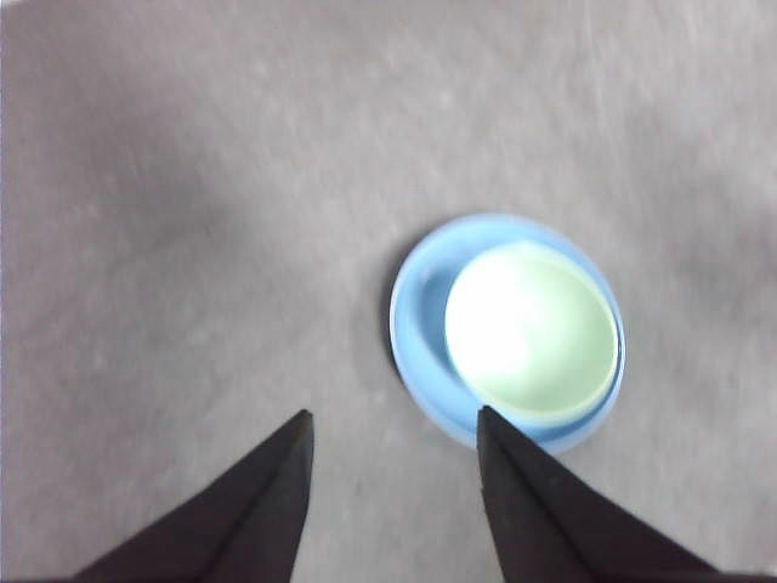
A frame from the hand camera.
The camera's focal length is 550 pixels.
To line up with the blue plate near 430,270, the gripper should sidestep right.
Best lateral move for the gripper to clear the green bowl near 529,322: left.
